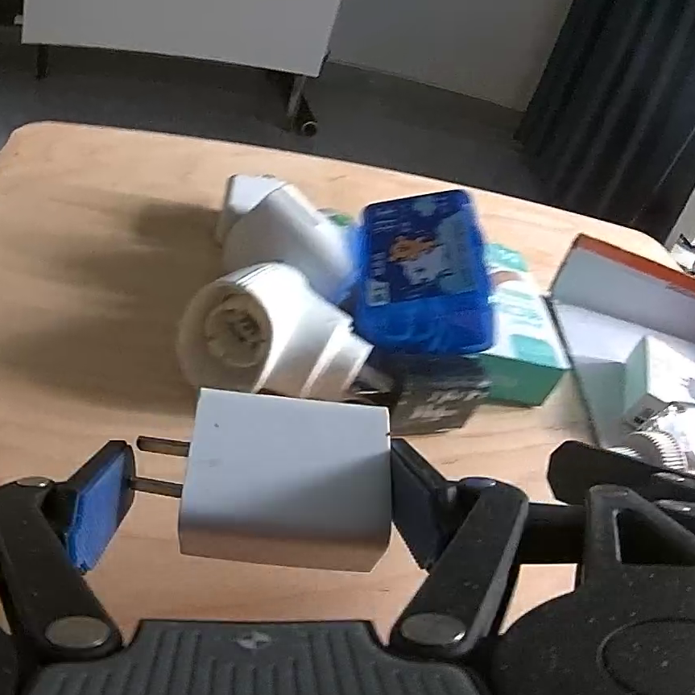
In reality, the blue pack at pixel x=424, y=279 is 55 mm wide.
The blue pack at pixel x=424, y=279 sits 247 mm from the camera.
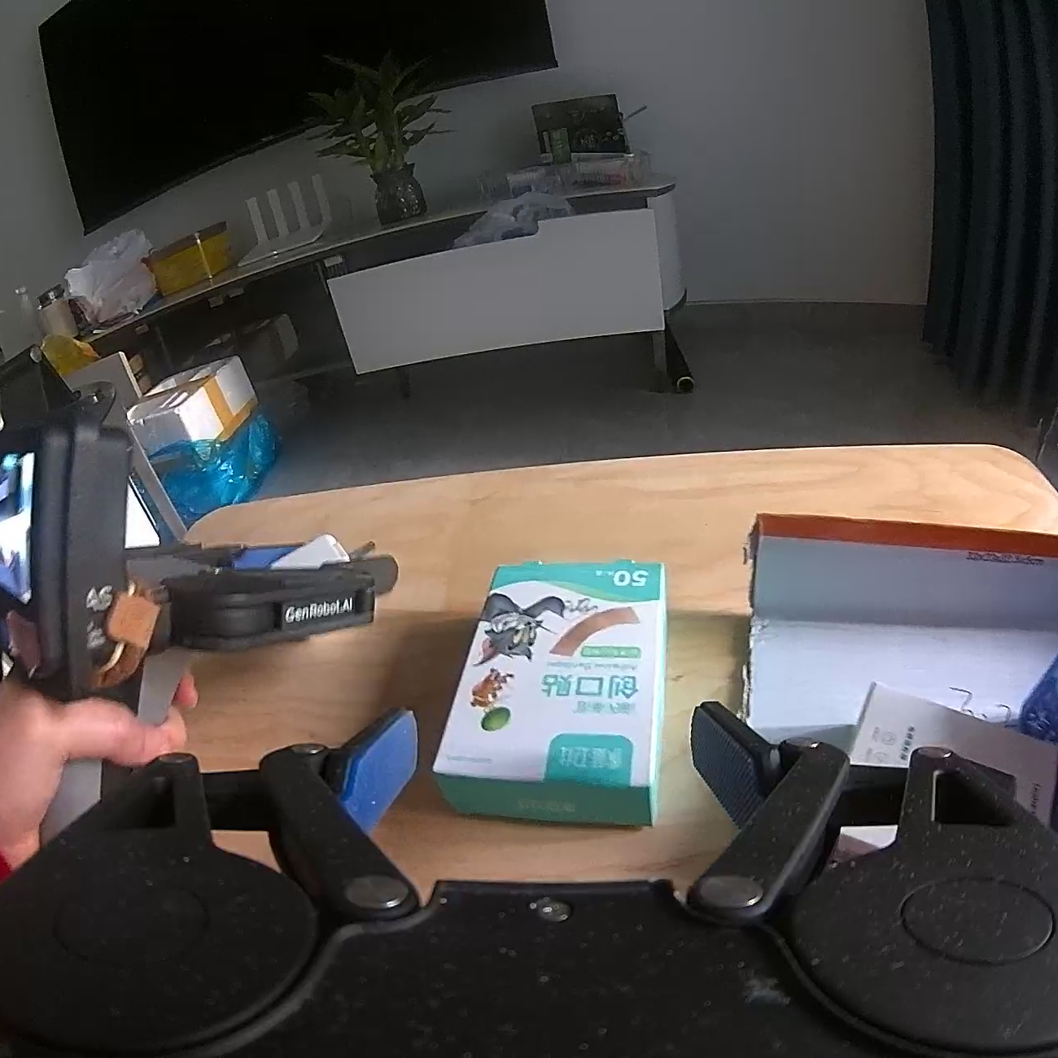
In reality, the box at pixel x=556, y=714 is 68 mm wide.
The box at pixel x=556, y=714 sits 186 mm from the camera.
